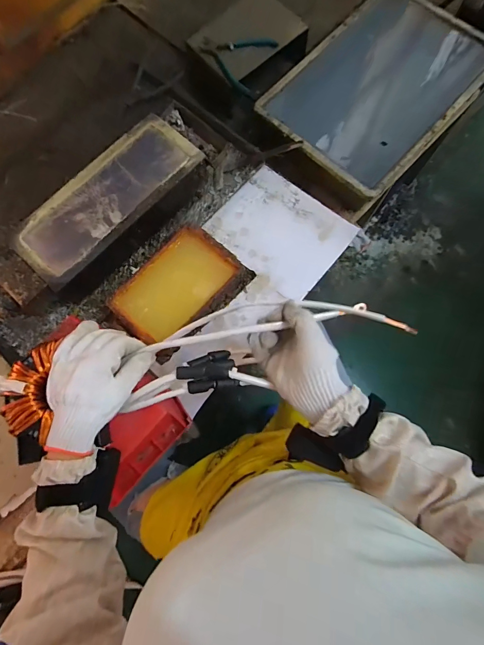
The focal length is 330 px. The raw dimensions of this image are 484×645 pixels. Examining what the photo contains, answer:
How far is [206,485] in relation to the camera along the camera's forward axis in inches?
21.74

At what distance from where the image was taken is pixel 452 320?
1.72 metres

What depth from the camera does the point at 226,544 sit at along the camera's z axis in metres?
0.22

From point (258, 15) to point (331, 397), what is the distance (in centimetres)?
75.5

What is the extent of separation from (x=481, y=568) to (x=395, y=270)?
1446 mm

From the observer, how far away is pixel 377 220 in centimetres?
156.1

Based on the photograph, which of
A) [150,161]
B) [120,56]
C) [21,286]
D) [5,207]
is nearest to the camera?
[21,286]

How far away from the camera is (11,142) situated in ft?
2.30

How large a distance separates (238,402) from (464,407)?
990 mm

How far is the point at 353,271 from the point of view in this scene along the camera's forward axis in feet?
4.96

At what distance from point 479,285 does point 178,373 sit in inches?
69.00

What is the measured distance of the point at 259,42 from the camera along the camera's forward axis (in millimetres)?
658

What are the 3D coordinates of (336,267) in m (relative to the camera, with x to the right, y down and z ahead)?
(0.438, -0.253, 1.528)

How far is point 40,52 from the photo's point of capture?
0.77 metres

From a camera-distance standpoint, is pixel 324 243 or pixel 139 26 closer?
pixel 324 243

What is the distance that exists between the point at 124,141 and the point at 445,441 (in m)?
1.63

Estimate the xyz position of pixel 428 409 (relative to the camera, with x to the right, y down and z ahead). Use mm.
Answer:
(927, 432, 1650)

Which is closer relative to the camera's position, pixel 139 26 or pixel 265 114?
pixel 265 114

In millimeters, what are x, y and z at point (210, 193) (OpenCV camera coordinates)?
(-62, -254, 650)

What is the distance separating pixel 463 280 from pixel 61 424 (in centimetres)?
193.3

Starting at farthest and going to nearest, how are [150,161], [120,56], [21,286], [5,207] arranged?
1. [120,56]
2. [5,207]
3. [150,161]
4. [21,286]

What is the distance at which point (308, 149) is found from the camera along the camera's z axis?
0.61m

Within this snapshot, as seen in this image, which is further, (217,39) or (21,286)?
(217,39)
